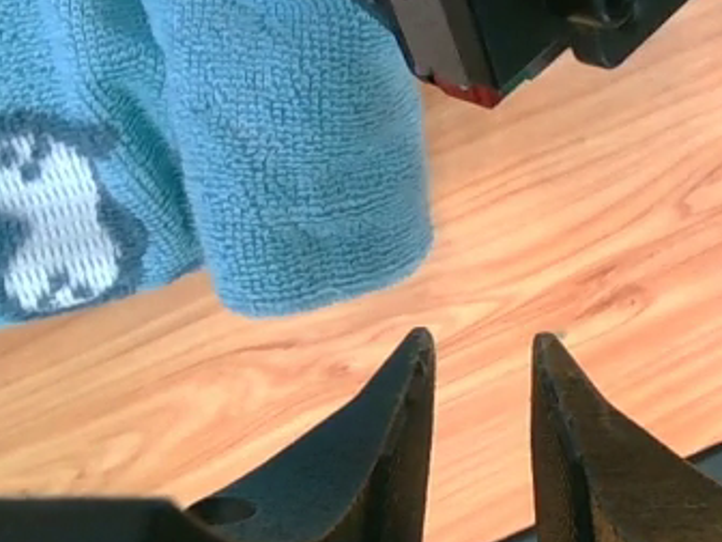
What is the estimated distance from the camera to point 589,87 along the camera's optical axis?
6.90 inches

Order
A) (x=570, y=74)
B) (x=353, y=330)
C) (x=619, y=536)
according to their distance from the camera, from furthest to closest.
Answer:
1. (x=353, y=330)
2. (x=570, y=74)
3. (x=619, y=536)

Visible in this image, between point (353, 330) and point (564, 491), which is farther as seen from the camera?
point (353, 330)

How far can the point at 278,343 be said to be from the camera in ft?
0.68

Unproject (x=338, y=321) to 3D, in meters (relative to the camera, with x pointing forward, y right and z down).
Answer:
(0.204, -0.005, 0.012)

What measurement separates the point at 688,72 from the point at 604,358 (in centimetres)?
7.5

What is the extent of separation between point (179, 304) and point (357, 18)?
0.296 feet

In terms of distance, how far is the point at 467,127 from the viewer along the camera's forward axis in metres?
0.18

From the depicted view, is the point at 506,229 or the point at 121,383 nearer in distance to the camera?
the point at 506,229

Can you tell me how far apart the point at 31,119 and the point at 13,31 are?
1.6 centimetres

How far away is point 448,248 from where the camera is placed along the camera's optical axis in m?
0.19

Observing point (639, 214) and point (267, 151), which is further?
point (639, 214)

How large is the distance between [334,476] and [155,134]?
9.2 centimetres

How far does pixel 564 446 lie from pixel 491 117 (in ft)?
0.33

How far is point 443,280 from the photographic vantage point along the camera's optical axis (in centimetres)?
19.8

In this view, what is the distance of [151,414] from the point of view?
0.22 meters

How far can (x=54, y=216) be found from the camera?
16.6 cm

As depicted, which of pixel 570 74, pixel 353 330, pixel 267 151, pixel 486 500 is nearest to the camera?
pixel 267 151

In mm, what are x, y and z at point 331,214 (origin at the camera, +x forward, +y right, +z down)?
(152, -5, -10)

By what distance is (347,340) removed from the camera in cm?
20.6

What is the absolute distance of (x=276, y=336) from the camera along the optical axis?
0.21 metres

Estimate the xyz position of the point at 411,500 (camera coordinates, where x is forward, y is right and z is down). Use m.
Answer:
(0.102, 0.006, 0.028)

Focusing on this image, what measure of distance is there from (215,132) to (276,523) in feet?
0.28
